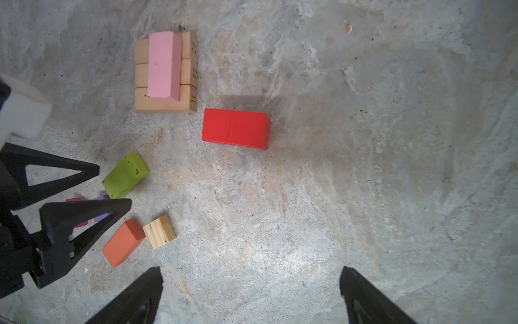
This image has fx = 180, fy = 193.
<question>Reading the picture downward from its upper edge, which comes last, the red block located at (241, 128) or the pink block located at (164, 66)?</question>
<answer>The red block.</answer>
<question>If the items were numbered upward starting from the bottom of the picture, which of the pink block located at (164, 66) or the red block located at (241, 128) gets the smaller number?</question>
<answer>The red block.</answer>
